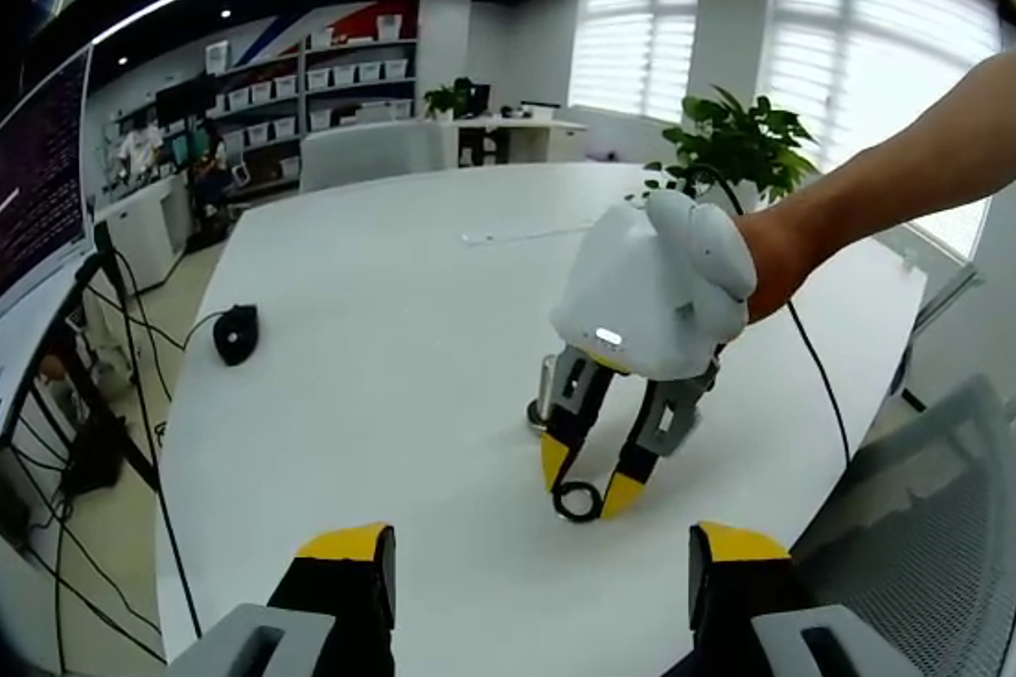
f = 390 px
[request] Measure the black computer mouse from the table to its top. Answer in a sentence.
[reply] The black computer mouse stands 3.3 cm high.
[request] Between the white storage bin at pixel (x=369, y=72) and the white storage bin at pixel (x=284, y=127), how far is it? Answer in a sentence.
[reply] Measured point to point, the white storage bin at pixel (x=284, y=127) and the white storage bin at pixel (x=369, y=72) are 104.0 cm apart.
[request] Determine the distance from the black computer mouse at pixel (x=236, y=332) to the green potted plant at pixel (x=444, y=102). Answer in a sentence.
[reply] The direct distance between the black computer mouse at pixel (x=236, y=332) and the green potted plant at pixel (x=444, y=102) works out to 289.4 cm.
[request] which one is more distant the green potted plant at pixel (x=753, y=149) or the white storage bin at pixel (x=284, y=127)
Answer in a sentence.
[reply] Of the two, the green potted plant at pixel (x=753, y=149) and the white storage bin at pixel (x=284, y=127), the farther is the white storage bin.
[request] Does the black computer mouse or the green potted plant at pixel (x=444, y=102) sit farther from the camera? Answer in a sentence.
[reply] In terms of distance to the camera, between the black computer mouse and the green potted plant at pixel (x=444, y=102) the larger belongs to the green potted plant.
